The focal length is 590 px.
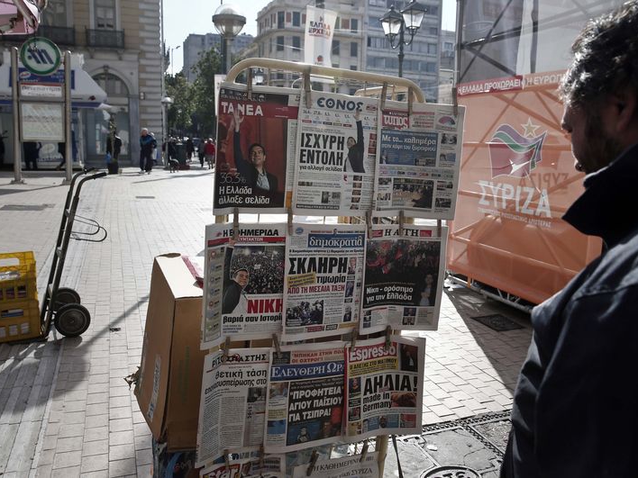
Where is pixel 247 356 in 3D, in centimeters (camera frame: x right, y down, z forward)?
(-33, 54, 270)

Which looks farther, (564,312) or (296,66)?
(296,66)

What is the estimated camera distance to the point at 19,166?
61.6 ft

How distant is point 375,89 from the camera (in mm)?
3266

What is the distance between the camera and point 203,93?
56609 millimetres

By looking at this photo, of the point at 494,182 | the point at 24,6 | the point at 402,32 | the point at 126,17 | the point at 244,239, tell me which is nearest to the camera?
the point at 244,239

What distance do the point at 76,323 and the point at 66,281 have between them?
223 centimetres

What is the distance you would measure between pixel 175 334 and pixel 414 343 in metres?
1.21

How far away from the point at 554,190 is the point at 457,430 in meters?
3.07

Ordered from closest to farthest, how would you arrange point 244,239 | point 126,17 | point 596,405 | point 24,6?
1. point 596,405
2. point 244,239
3. point 24,6
4. point 126,17

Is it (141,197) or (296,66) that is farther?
(141,197)

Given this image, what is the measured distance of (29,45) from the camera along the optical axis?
53.7 feet

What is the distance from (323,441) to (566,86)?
2085mm

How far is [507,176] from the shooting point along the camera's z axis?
6677 millimetres

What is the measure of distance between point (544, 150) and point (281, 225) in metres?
4.39

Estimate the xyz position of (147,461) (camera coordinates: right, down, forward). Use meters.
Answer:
(-1.03, 1.33, 3.53)

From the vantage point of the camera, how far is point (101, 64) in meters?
33.5

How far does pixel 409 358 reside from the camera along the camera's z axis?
306cm

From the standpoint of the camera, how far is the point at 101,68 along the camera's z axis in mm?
33404

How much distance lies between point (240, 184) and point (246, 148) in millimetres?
155

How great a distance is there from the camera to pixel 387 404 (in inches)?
120

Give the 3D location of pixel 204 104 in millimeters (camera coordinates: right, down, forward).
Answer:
(-10984, -12843, 56358)

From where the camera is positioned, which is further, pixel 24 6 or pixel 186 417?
pixel 24 6
